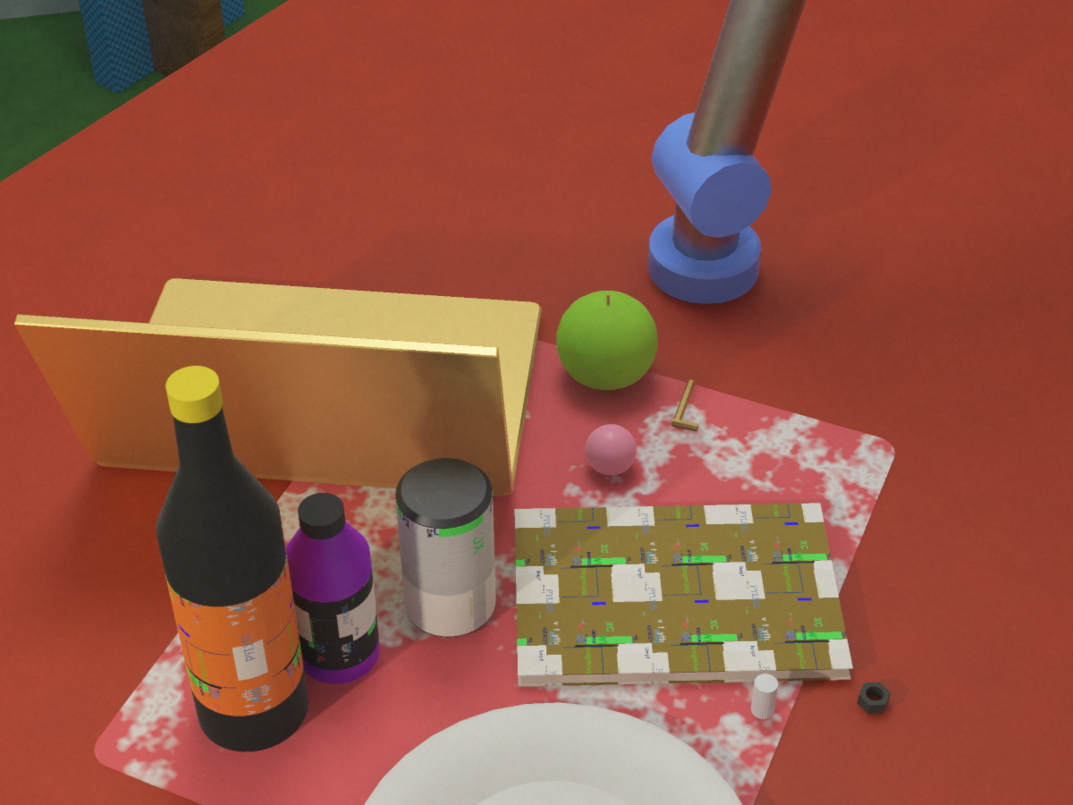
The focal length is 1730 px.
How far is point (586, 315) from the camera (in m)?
1.384
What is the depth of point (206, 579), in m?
1.045
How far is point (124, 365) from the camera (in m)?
1.215
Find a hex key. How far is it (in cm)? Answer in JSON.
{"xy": [682, 408], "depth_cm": 140.2}
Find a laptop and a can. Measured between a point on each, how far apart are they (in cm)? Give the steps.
Laptop: pixel (303, 379), depth ≈ 120.6 cm
Can: pixel (446, 546), depth ≈ 116.6 cm
Difference in the image plane ≈ 15.2 cm
Depth difference = 120.6 - 116.6 = 4.0 cm
Total distance = √(difference in the image plane² + depth difference²) = √(15.2² + 4.0²) = 15.7 cm
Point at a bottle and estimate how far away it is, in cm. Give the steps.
Location: (228, 580)
Edge pixels: (163, 568), (285, 548)
Apparent size = √((285 - 163)² + (568 - 548)²) = 124 px
Physical size ≈ 7.4 cm
Depth = focal length · physical size / apparent size = 1730 · 7.4 / 124 = 103.2 cm
